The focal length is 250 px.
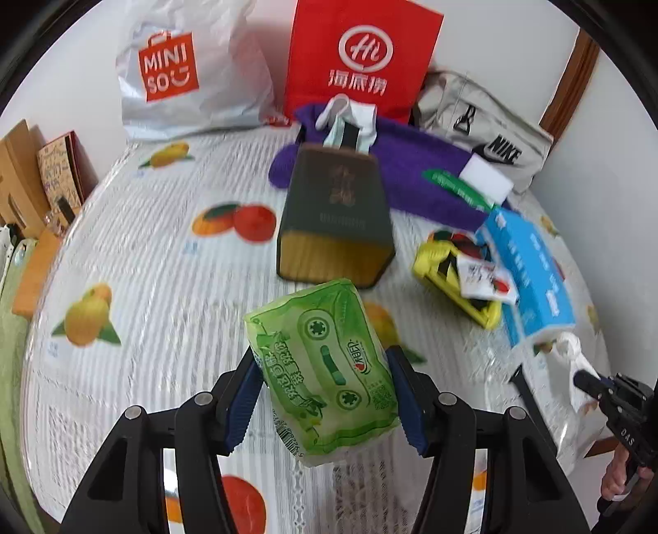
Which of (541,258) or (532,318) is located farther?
(541,258)

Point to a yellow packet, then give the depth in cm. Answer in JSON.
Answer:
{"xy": [453, 281], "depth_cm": 21.4}

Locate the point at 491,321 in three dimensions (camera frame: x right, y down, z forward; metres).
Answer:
(0.153, 0.033, 0.195)

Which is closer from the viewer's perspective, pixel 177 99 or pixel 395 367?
pixel 395 367

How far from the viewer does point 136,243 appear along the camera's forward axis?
0.196 metres

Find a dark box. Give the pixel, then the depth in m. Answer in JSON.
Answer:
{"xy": [335, 222], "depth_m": 0.163}

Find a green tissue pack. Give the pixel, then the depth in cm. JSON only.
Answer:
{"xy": [325, 370], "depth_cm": 9.4}

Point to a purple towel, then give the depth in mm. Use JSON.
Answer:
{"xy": [415, 173], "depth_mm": 334}

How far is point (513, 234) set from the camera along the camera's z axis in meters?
0.221

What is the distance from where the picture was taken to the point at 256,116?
312 millimetres

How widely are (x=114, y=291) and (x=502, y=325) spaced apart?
1.272 ft

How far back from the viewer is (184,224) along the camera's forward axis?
0.712 feet

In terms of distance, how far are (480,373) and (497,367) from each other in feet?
0.089

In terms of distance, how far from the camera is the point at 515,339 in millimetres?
205

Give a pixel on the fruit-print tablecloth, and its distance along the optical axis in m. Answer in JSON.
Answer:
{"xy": [165, 267], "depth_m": 0.190}

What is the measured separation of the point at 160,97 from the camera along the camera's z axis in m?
0.214

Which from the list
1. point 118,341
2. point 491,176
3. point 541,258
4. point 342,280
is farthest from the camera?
point 491,176

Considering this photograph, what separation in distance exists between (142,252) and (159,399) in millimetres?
137

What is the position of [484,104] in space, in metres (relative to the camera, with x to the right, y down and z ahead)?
(0.292, -0.331, 0.304)

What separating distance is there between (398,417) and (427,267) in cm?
14.7

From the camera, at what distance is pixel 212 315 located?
0.178 meters

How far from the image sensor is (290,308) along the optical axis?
0.104 meters
